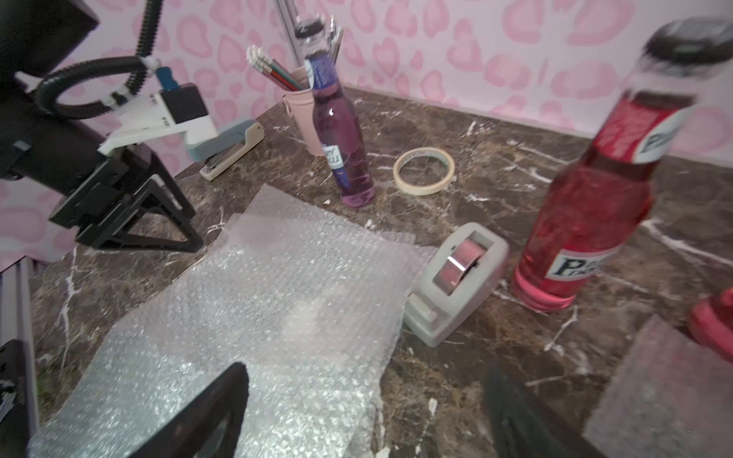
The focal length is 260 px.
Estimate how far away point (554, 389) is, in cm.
21.6
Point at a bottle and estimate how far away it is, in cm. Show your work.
Location: (334, 113)
Edges: (313, 120), (353, 106)
Span in the image = √((353 - 313)² + (120 - 106)²) = 42 px
True span ≈ 4.7 cm
Distance from the camera = focal length × true span / span in the image = 260 × 4.7 / 42 = 29.1 cm
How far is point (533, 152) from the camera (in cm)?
37.6
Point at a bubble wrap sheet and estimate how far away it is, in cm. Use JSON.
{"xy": [288, 302], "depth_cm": 31.7}
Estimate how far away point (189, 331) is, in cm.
32.2
